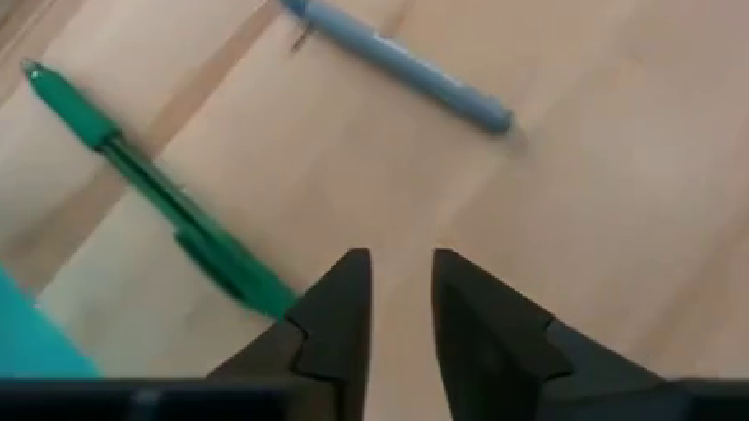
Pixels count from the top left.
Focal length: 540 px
my fingertips and the green pen at (x=234, y=268): how far apart? Give it in cm. Leave out the unit.
Answer: 8.1
how much the gripper must go left-right, up-down and front-back for touching the grey pen at (x=351, y=33)? Give it in cm.
Answer: 1.4 to the left; 4.2 up; 8.7 forward
